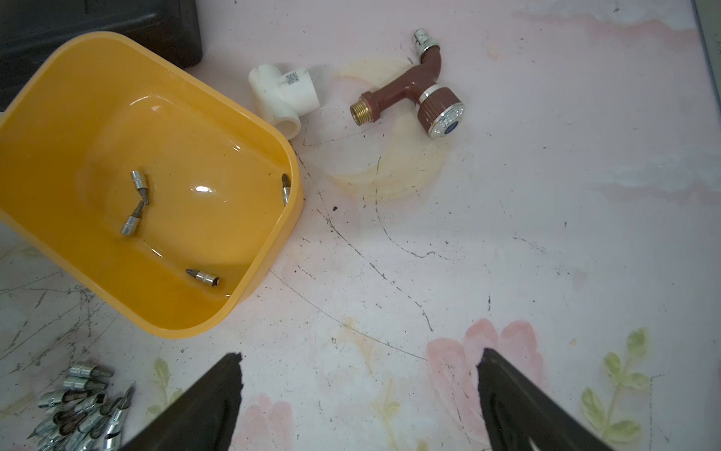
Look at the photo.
How far is the black tool case @ (161,36) from the end of the gripper fingers? 314 mm
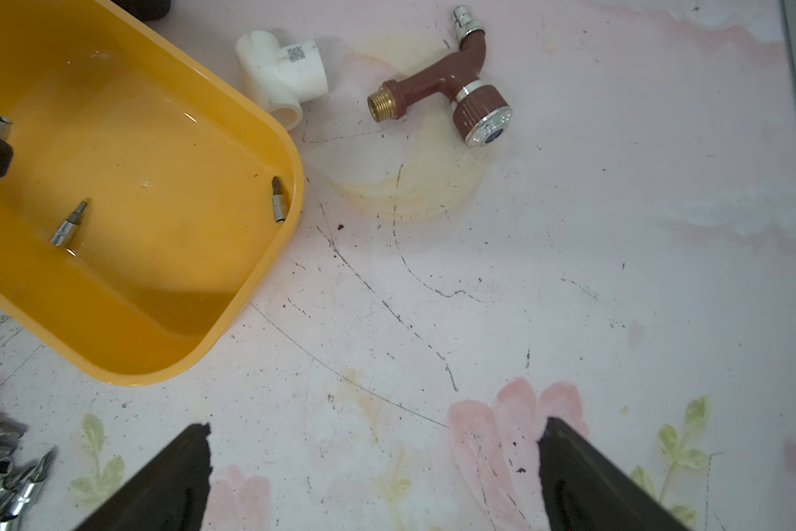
How far is the white pipe fitting @ (283,71) from the end of the gripper fingers? 230 mm
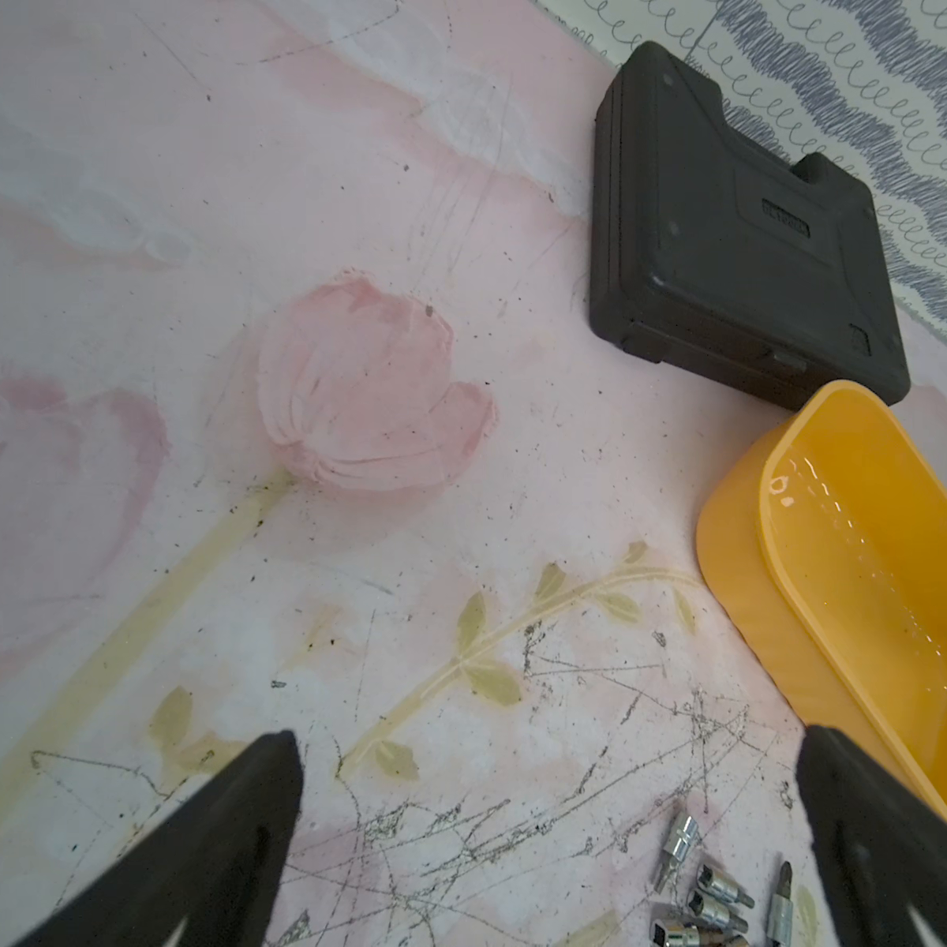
How far is the black tool case @ (740,281) from the end of the gripper fingers? 283 mm
